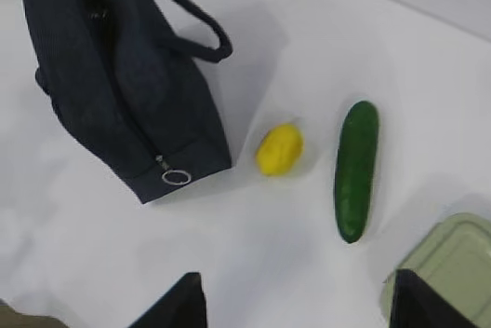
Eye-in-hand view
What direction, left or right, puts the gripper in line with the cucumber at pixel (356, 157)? From what I can see, right.
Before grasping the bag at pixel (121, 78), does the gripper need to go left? yep
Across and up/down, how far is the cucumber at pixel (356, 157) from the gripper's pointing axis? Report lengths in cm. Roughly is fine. It's 7 centimeters right and 9 centimeters down in the gripper's frame.
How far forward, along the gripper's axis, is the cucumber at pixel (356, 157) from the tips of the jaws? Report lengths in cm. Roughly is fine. Looks like 38 centimeters.
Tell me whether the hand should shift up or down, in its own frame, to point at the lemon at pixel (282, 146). To aim directly at the lemon at pixel (282, 146), the end effector must shift, in its own frame, down.
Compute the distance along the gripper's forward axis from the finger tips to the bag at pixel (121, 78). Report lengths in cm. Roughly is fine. Close to 33 centimeters.
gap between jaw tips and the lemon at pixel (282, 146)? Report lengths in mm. approx 410 millimeters
